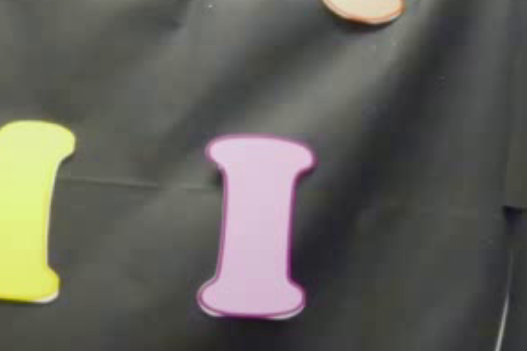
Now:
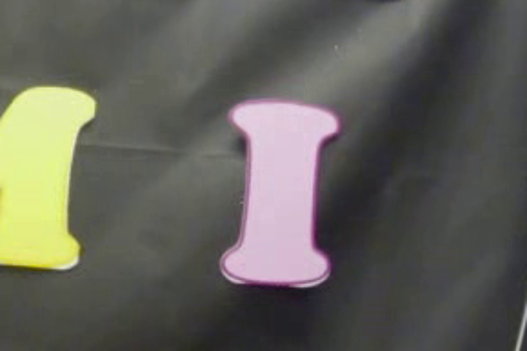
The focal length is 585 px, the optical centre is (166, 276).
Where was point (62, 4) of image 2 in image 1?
[43, 37]
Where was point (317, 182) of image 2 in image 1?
[292, 216]
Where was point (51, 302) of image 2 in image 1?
[32, 334]
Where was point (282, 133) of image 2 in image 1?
[258, 168]
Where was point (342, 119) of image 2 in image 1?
[318, 152]
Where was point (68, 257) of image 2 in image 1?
[48, 290]
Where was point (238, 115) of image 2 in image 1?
[215, 150]
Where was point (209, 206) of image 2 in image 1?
[187, 240]
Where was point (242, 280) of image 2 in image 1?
[219, 313]
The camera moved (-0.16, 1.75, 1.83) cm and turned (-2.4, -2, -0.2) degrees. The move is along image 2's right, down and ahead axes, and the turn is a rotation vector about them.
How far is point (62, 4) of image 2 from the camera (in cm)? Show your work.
Same point in image 1: (43, 37)
Lens distortion: too large to triangulate
Depth by eye ~ 81.5 cm
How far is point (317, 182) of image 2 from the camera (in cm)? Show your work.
Same point in image 1: (292, 216)
Lens distortion: too large to triangulate
Depth by eye ~ 83.8 cm
